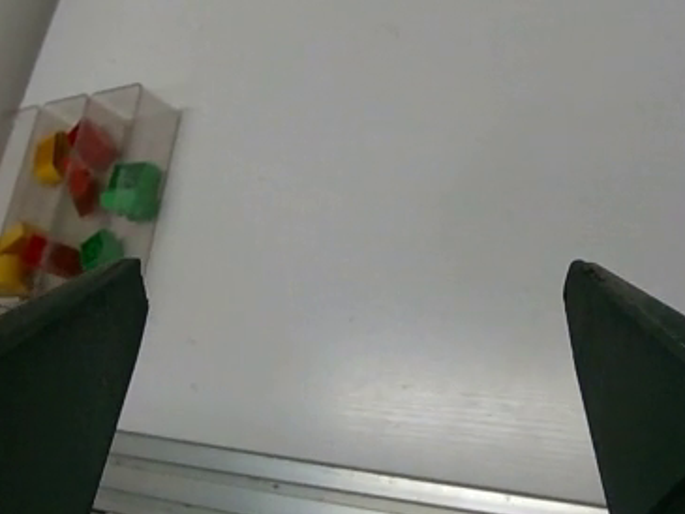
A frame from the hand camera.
**What distance separates the surface at (348,30) from the camera (millimeters)? Just the number.**
696

**How far does the surface at (537,151) lie from the point of view of this shot (millimeters)? Just the number.**
554

**If I'm looking through this camera, how far away is the surface at (14,66) (millimeters)? Just the number.**
1008

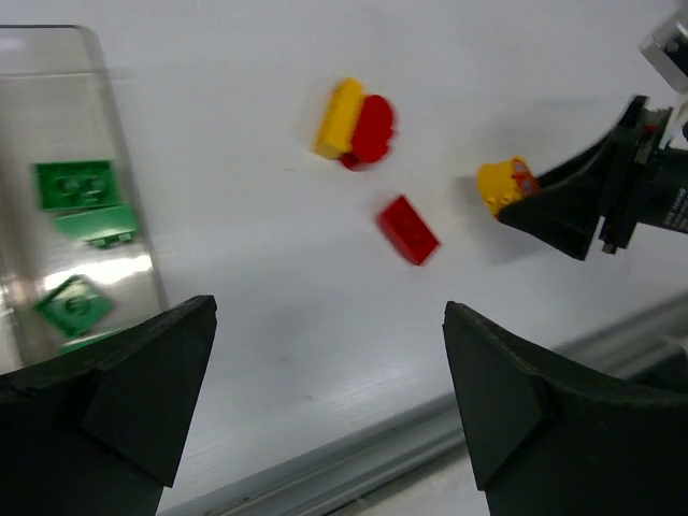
**What distance separates the surface at (568,230) from the camera (millimeters)? Just the number.**
338

**How far does the surface at (607,329) lie from the point of view of this shot (millimeters)? Just the number.**
534

**If I'm looking through this camera, how far away is the surface at (80,123) (millimeters)? Just the number.**
299

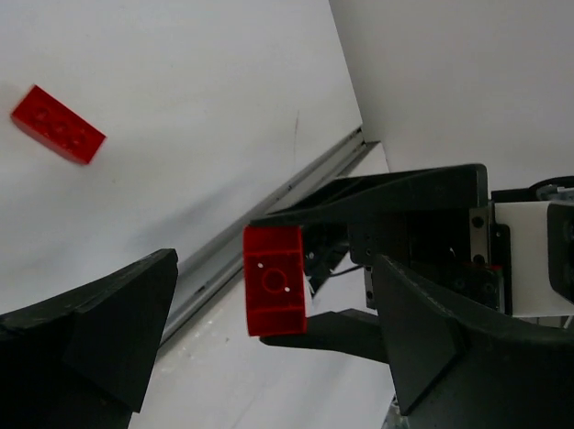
**What distance separates the surface at (478,182) from the camera (millimeters)? Just the number.**
169

**How far does the surface at (36,174) lie from the point of view of this shot (millimeters)? Just the number.**
293

**If I'm looking through this camera, how far away is the surface at (8,174) (millimeters)? Just the number.**
278

